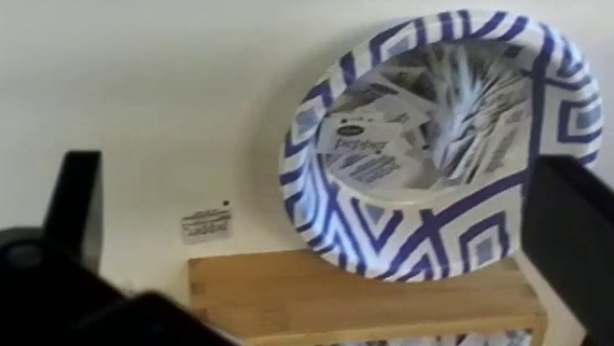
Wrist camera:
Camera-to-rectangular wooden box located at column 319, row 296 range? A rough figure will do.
42 cm
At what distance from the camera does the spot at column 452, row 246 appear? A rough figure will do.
43 cm
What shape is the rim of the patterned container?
Round
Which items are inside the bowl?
Small paper packets
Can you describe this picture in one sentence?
A patterned paper bowl full of small pepper packets is tilted beside a light wooden box on a white surface, with one packet lying loose and dark gripper parts at the edges.
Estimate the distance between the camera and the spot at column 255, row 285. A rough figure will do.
43 cm
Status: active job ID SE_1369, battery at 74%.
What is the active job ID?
SE_1369
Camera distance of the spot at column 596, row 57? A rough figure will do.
41 cm
